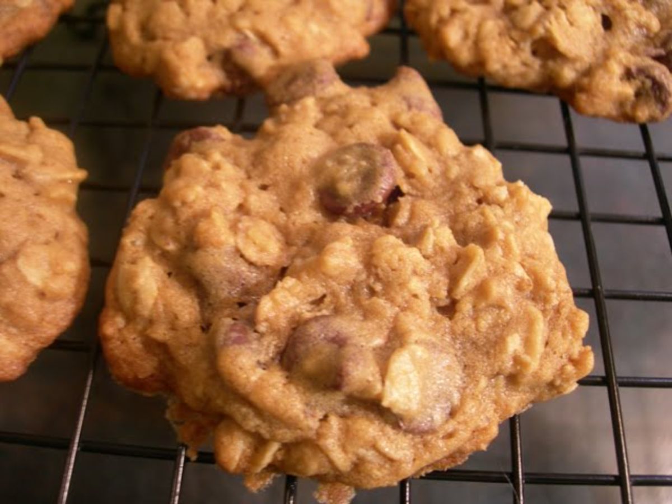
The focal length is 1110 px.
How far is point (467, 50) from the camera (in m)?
0.169
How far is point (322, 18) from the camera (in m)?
0.171
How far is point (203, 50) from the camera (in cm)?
16.5
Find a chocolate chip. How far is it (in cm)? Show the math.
Location: (355, 178)
Endpoints: (319, 196), (395, 161)
Span in the image = √((395 − 319)² + (196 − 161)²) = 84 px
Real span ≈ 1.1 cm
Distance from the camera = focal length × real span / span in the image = 1110 × 1.1 / 84 = 14.5 cm
